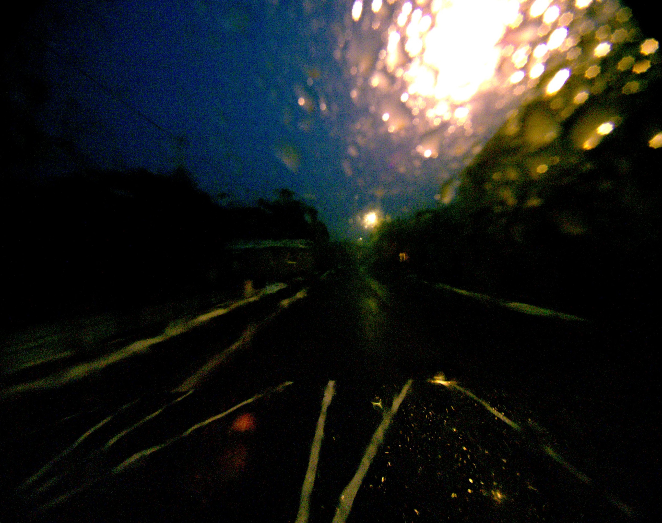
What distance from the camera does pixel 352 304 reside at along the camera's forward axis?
336 inches

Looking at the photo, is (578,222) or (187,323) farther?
(578,222)

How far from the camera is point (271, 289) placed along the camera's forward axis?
14.6 meters

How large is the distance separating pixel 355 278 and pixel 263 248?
8.30 metres

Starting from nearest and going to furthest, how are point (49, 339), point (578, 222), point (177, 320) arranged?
point (49, 339) → point (177, 320) → point (578, 222)

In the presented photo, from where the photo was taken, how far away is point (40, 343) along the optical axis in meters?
4.04

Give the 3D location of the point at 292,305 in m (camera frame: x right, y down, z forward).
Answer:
(-1.51, 1.57, 8.78)

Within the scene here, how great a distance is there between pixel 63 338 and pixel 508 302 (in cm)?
1150

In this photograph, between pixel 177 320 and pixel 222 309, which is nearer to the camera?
pixel 177 320

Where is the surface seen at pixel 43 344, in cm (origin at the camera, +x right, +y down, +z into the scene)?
(-499, 139, 401)

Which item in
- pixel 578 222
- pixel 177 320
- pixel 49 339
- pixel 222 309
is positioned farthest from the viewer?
pixel 578 222

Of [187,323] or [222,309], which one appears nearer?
[187,323]

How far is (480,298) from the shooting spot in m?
8.95

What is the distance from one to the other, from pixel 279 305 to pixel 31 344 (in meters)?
5.49

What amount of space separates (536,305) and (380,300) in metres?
4.91

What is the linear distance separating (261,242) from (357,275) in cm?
975

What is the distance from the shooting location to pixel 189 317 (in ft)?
19.4

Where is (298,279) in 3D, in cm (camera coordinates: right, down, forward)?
(-283, 133, 1971)

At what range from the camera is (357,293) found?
1143cm

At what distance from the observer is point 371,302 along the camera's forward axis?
881cm

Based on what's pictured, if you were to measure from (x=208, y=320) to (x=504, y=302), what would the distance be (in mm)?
9337

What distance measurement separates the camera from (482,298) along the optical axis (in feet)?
29.2

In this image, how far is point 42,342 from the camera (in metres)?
4.21
